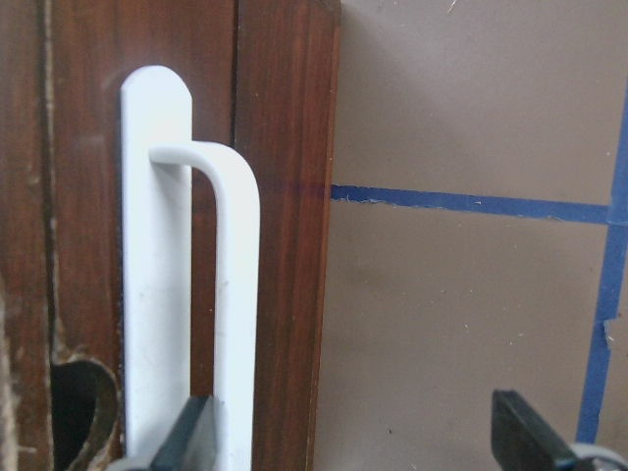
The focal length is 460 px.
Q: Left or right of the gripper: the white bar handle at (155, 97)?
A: left
